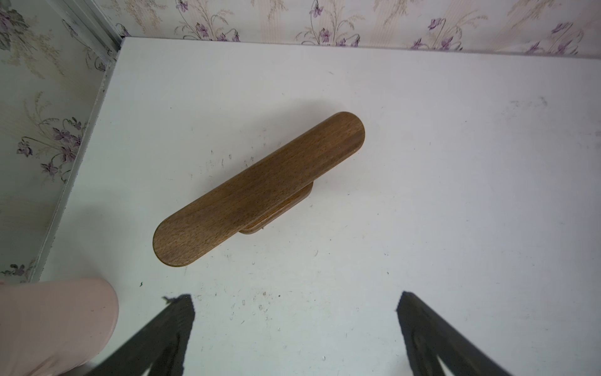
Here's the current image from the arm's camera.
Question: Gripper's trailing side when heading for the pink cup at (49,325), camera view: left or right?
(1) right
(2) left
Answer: 1

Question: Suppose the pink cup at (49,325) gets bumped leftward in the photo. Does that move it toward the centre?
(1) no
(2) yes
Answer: 1

